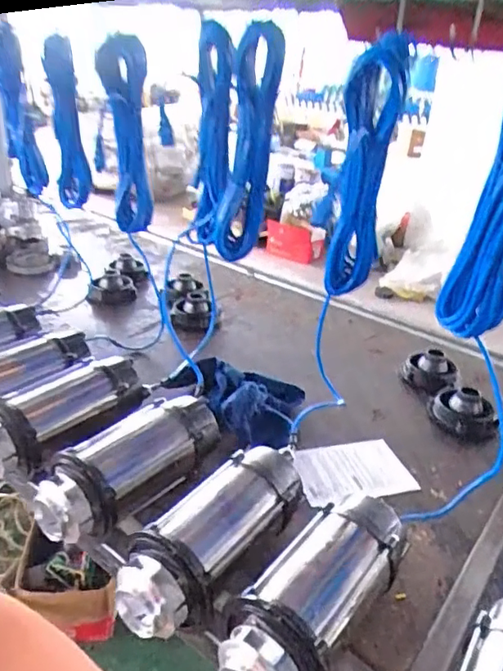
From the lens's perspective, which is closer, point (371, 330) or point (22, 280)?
point (371, 330)

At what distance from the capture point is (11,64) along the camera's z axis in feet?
4.01

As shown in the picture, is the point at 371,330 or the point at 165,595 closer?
the point at 165,595

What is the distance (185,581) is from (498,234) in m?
0.57

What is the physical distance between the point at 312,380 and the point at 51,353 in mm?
614

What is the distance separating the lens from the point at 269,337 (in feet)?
4.78

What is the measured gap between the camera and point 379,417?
1215mm

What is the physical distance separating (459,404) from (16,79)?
123.5cm

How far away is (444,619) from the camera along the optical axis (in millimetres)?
723

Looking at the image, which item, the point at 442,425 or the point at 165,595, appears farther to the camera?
the point at 442,425

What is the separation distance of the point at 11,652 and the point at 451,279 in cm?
64.7

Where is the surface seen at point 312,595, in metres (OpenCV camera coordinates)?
(0.071, 0.304, 0.627)

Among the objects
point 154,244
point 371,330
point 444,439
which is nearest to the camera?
point 444,439

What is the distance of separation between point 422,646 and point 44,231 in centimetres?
169.1

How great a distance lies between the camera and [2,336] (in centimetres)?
115.5

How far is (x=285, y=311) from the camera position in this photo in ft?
5.04

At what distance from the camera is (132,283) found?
5.380ft

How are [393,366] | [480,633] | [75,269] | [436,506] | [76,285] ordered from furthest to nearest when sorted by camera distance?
[75,269]
[76,285]
[393,366]
[436,506]
[480,633]

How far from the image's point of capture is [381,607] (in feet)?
2.42

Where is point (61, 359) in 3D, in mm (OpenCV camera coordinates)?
(-375, 48, 1061)

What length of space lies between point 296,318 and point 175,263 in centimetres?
62.3

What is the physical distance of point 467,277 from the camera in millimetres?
720

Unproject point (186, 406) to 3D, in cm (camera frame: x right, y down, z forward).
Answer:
(-11.2, 12.2, 92.5)
